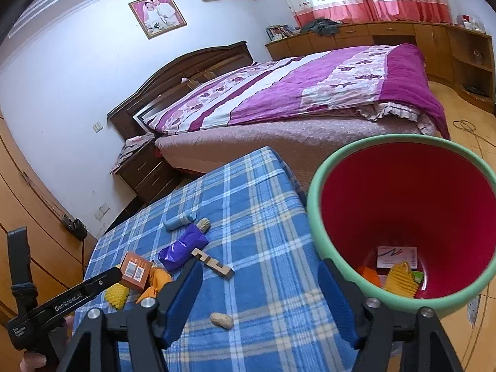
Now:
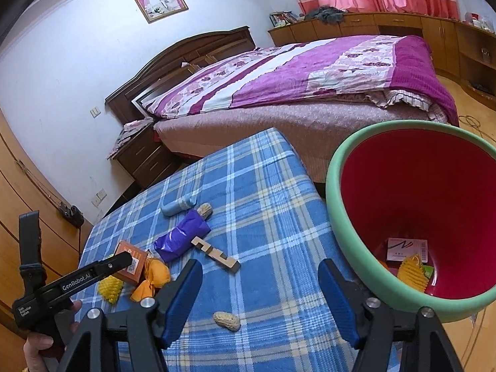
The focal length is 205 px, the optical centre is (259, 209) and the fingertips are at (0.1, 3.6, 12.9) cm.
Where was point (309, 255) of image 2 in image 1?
[293, 262]
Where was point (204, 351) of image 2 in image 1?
[201, 348]
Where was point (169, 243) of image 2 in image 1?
[171, 254]
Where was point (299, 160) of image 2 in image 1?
[289, 177]
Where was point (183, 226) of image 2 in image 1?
[184, 239]
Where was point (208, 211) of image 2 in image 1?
[206, 225]
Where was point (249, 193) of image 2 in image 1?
[243, 209]
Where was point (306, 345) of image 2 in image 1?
[290, 341]
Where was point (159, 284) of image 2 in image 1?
[161, 287]
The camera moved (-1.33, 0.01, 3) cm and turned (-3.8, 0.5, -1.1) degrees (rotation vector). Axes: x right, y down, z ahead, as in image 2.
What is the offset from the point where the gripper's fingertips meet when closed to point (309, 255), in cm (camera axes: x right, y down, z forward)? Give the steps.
In image 1: (293, 262)
Lens distortion: small
Corrected for the turn = (293, 262) rotated by (3.8, -0.5, 1.1) degrees = (290, 248)
Parallax in x = 290 − 309 = -19 px
Pixels from centre = 290 − 259 = 31 px
Depth = (focal length × move right − pixels from centre × move ahead) / parallax = (205 × (-1.33) − 31 × 3) / (-19) = (-272.65 − 93) / (-19) = -365.65 / (-19) = 19.2 cm
Right of the camera ≈ 4.9 cm
Down from the camera ≈ 4.5 cm
Offset = (right, down, depth) − fingertips = (4.9, 4.5, 19.2) − (0.1, 3.6, 12.9) = (4.8, 0.9, 6.3) cm
Is that point where the fingertips would close? no
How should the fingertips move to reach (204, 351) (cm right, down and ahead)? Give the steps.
In image 1: (201, 348)
Lens distortion: significant, but it mostly cancels in the depth
Corrected for the turn = (201, 348) rotated by (3.8, -0.5, 1.1) degrees = (199, 328)
Parallax in y = 328 − 351 = -23 px
Pixels from centre = 328 − 209 = 119 px
Depth = (focal length × move down − pixels from centre × move ahead) / parallax = (205 × 0.01 − 119 × 3) / (-23) = (2.05 − 357) / (-23) = -354.95 / (-23) = 15.4 cm
Right of the camera ≈ -5.2 cm
Down from the camera ≈ 13.4 cm
Offset = (right, down, depth) − fingertips = (-5.2, 13.4, 15.4) − (0.1, 3.6, 12.9) = (-5.3, 9.8, 2.5) cm
Is that point where the fingertips would close? no
